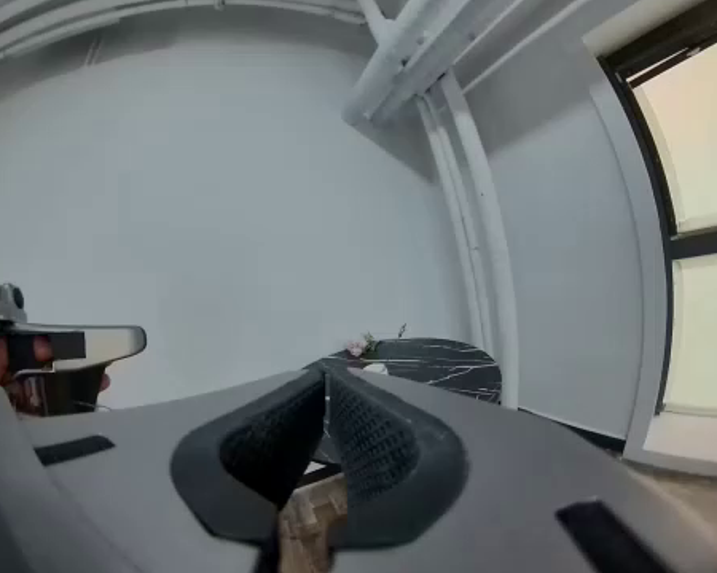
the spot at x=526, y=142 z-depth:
96 cm.
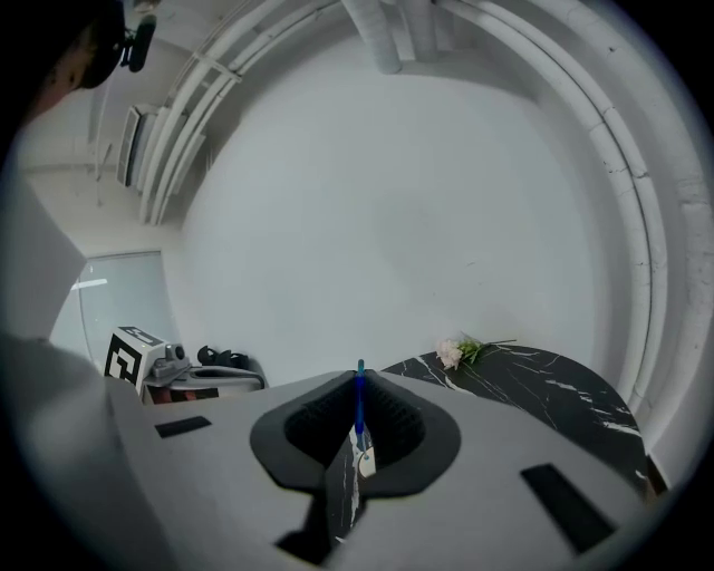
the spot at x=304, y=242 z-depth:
79 cm.
